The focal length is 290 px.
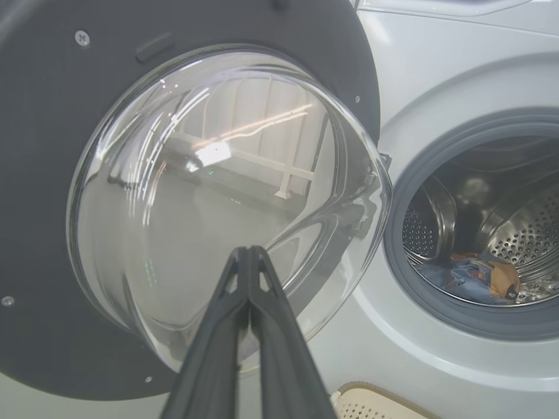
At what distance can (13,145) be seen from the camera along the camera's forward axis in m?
0.141

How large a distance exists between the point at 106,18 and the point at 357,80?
238 mm

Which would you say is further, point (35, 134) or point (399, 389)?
point (399, 389)

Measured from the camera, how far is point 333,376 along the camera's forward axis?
0.579 m

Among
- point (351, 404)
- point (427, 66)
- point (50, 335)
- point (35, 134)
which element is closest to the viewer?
point (35, 134)

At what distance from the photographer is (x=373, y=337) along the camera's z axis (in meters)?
0.514

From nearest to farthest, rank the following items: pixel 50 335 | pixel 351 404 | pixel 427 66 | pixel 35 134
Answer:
1. pixel 35 134
2. pixel 50 335
3. pixel 427 66
4. pixel 351 404

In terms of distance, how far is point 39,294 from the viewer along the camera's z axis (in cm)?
18.5

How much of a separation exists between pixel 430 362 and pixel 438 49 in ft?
1.554

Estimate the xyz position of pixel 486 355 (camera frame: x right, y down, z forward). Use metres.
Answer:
(0.326, 0.231, 0.462)

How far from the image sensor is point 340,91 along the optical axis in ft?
0.926

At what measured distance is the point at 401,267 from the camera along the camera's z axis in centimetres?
47.6

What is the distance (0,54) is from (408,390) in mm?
671

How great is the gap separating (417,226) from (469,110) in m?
0.375

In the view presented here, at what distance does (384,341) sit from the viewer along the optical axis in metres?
0.508

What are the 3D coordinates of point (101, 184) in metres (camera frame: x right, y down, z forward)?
(-0.109, -0.015, 0.165)

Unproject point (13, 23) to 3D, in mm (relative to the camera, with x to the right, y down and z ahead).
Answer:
(-138, -97, 127)

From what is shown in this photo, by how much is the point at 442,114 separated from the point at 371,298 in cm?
31.4

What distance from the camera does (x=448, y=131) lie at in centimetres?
39.2

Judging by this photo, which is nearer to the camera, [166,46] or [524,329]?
[166,46]

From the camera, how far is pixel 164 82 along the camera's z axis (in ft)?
0.553

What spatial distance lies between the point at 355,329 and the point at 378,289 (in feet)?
0.286

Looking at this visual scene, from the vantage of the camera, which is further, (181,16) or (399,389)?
(399,389)
